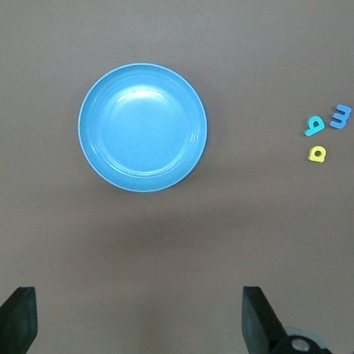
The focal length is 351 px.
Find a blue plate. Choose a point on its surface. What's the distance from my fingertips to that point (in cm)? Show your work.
Where the fingertips would meet: pixel (140, 295), depth ≈ 16.4 cm
Blue plate: pixel (142, 128), depth ≈ 54.9 cm
Forward = object depth - fingertip depth = 54.9 - 16.4 = 38.5 cm
Right of the fingertips ≈ -2.2 cm
Down from the fingertips ≈ -11.6 cm
Total distance = √(forward² + right² + down²) = √(38.5² + (-2.2)² + (-11.6)²) = 40.3 cm
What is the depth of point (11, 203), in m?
0.579
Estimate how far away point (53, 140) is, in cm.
56.0
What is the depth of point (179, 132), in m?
0.550
